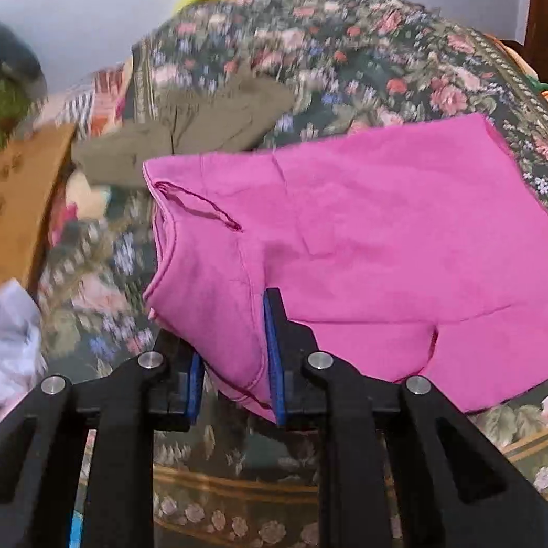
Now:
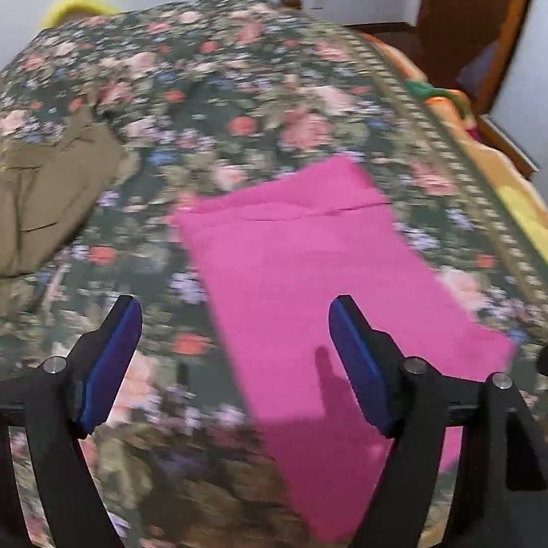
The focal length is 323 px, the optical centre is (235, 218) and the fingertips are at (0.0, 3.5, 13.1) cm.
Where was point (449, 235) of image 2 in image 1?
out of view
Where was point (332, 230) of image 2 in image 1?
[474, 169]
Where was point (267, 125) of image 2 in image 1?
[418, 86]
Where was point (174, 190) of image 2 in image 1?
[347, 121]
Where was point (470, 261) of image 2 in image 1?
out of view
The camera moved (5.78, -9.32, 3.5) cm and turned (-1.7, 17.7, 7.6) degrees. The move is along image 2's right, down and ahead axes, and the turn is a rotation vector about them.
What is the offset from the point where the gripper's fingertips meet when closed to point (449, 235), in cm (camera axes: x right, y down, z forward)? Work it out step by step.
In image 1: out of view, so can't triangulate
Depth by eye ≈ 25.2 cm
Right of the camera ≈ 19.9 cm
Down from the camera ≈ 1.6 cm
Offset = (right, down, depth) - fingertips = (19.9, 1.6, 25.2) - (0.0, 3.5, 13.1) = (19.9, -1.9, 12.1) cm
Between the fingers? no
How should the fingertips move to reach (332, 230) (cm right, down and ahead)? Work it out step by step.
In image 1: (474, 169)
Lens distortion: too large to triangulate
Depth by eye ≈ 25.3 cm
Right of the camera ≈ 7.8 cm
Down from the camera ≈ 1.0 cm
Offset = (right, down, depth) - fingertips = (7.8, 1.0, 25.3) - (0.0, 3.5, 13.1) = (7.8, -2.5, 12.2) cm
Between the fingers? no
